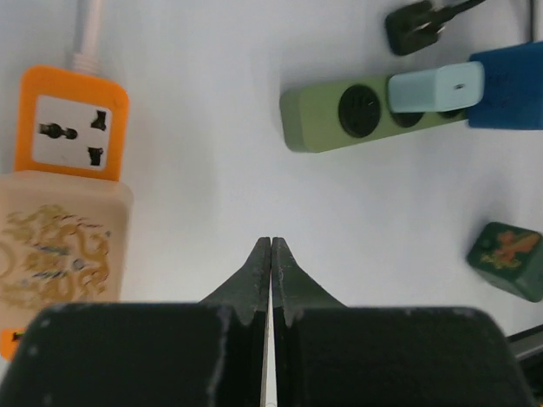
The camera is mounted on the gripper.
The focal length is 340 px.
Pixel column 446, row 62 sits 30.3 cm from the camera.
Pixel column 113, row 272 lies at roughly 13.6 cm from the camera.
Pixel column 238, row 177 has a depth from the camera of 24.5 cm.
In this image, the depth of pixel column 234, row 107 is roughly 23.5 cm.
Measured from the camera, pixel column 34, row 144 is 16.7 cm away.
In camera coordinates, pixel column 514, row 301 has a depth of 41.7 cm.
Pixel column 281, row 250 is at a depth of 12.4 cm.
